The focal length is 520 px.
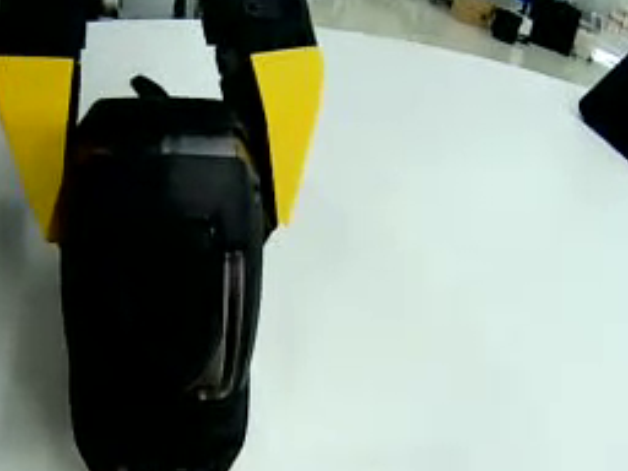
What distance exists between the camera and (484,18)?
4.166 m

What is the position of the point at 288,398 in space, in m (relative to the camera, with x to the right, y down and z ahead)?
(-0.007, 0.051, 0.160)

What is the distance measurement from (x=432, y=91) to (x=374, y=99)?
0.245 feet

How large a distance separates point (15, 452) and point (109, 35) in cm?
37.2

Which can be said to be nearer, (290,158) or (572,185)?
(290,158)

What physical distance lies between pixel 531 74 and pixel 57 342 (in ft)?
1.931

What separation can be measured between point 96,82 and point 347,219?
197mm

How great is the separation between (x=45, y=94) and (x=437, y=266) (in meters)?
0.177

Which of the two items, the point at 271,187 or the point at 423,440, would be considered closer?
the point at 271,187

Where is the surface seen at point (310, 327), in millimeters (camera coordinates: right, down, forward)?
(-1, 33, 186)

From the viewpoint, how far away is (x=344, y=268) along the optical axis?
215 mm

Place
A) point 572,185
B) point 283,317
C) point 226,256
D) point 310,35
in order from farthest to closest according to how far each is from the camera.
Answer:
point 572,185
point 283,317
point 310,35
point 226,256

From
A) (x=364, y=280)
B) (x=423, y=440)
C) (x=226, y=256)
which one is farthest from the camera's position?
(x=364, y=280)

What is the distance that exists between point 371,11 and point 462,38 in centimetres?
70.1

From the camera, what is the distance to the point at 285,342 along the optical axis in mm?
178

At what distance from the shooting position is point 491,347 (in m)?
0.201

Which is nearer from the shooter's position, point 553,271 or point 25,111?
point 25,111

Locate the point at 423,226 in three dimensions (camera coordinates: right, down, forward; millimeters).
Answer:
(54, -5, 253)

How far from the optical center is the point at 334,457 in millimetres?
147

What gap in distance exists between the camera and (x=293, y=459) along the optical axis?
14.4 cm

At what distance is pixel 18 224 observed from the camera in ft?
0.641

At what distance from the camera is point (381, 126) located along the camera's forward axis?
0.333 metres

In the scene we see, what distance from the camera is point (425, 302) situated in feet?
0.693
